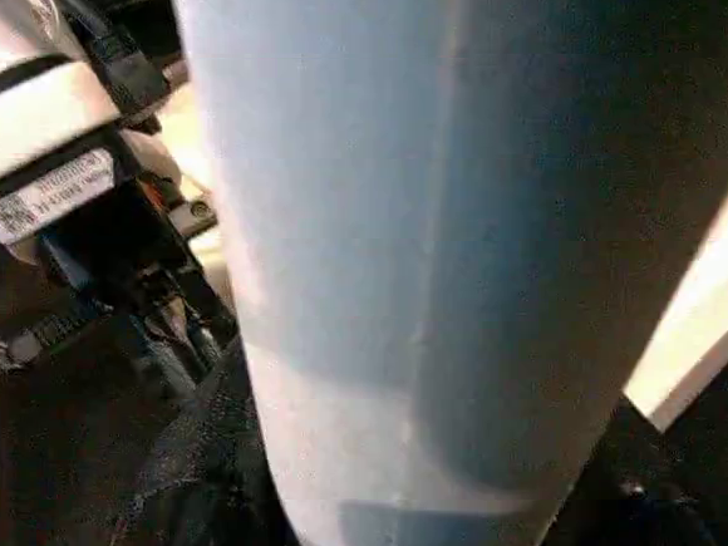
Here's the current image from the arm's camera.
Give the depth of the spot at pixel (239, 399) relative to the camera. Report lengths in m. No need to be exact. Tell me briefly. Looks like 0.08m.
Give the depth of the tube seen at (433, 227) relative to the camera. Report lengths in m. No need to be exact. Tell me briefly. Looks like 0.04m.
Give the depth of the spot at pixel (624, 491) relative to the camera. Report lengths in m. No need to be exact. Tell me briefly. Looks like 0.07m.
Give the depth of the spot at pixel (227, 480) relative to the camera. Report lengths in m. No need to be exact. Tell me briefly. Looks like 0.07m.
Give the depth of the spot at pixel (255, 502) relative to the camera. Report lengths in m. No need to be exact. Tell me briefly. Looks like 0.07m.
